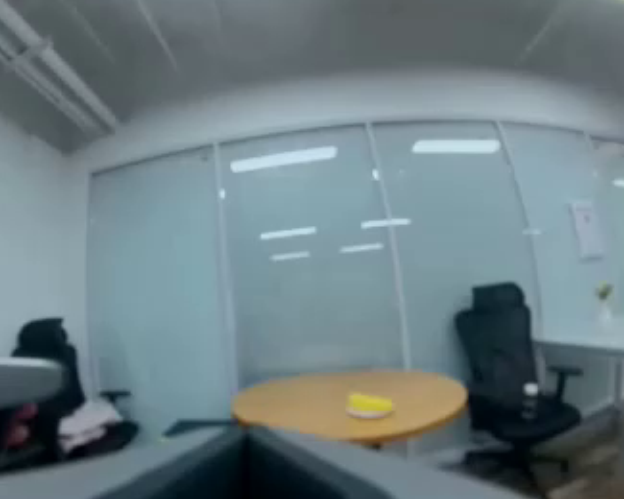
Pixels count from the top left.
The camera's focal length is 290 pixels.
Q: Tell me the distance from the viewpoint to the cob located at 371,405.
A: Roughly 87 centimetres
Q: How far off is the table located at 294,405 from whoever took this picture?
A: Roughly 101 centimetres
Q: Which of these is closer to the viewer: the spot at 56,444 or the spot at 479,169?
A: The spot at 56,444
